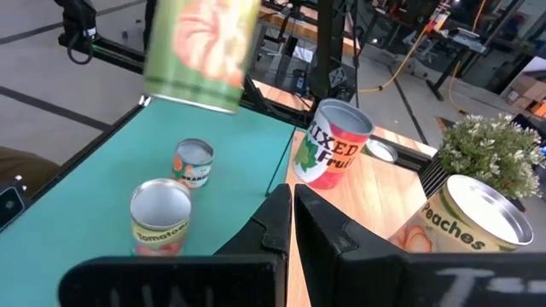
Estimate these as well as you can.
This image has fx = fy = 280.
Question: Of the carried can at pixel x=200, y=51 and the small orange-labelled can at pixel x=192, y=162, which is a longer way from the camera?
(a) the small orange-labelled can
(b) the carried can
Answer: a

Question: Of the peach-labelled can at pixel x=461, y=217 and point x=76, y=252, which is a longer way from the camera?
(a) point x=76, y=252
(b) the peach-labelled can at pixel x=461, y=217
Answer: a

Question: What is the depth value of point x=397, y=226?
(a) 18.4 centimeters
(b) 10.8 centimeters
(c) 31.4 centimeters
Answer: c

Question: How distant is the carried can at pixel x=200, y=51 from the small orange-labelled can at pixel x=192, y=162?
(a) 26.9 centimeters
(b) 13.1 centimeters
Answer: a

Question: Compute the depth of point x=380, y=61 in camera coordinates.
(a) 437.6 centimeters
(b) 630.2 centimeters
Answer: a

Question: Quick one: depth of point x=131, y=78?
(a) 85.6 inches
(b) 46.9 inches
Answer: a

